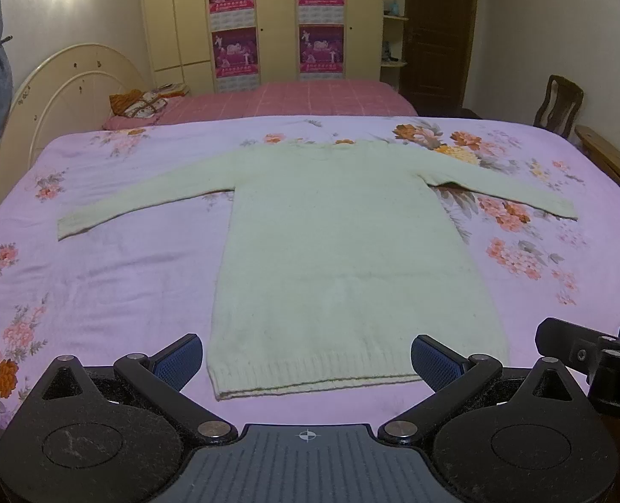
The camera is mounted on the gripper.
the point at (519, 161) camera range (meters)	0.669
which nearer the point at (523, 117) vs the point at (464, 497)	point at (464, 497)
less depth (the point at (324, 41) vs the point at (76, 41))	point at (76, 41)
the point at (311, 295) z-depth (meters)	0.395
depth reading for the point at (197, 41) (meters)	2.136
